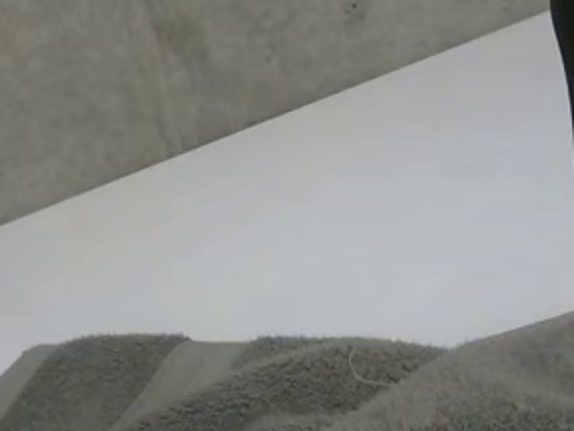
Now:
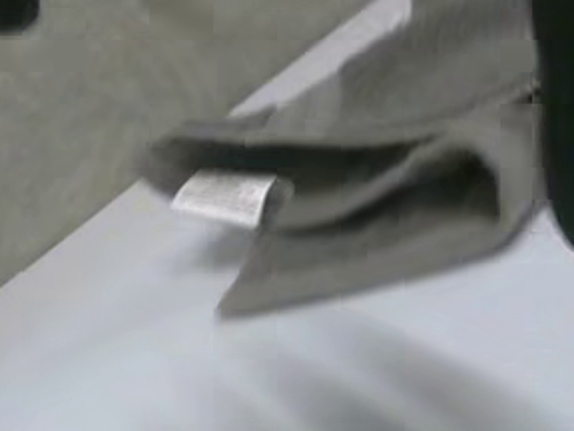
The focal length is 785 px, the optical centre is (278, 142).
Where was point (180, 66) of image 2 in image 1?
[167, 95]
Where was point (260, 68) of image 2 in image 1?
[238, 117]
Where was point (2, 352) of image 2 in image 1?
out of view
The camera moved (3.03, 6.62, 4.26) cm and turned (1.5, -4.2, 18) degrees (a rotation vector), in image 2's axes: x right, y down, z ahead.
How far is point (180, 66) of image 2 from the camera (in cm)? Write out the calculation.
In image 1: (167, 95)
Lens distortion: small
Without the rotation = (167, 95) rotated by (-1.5, 4.2, -18) degrees = (219, 143)
Disparity in y = 143 - 66 = 77 px
Pixels from centre = 143 - 142 = 1 px
Depth = (focal length × move down - pixels from centre × move ahead) / disparity = (785 × 6.62 - 1 × 4.26) / 77 = (5196.7 - 4.26) / 77 = 5192.44 / 77 = 67.4 cm
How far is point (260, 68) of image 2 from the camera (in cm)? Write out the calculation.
In image 1: (238, 117)
Lens distortion: small
Without the rotation = (238, 117) rotated by (-1.5, 4.2, -18) degrees = (292, 142)
Disparity in y = 142 - 68 = 74 px
Pixels from centre = 142 - 142 = 0 px
Depth = (focal length × move down - pixels from centre × move ahead) / disparity = (785 × 6.62 - 0 × 4.26) / 74 = (5196.7 - 0) / 74 = 5196.7 / 74 = 70.2 cm
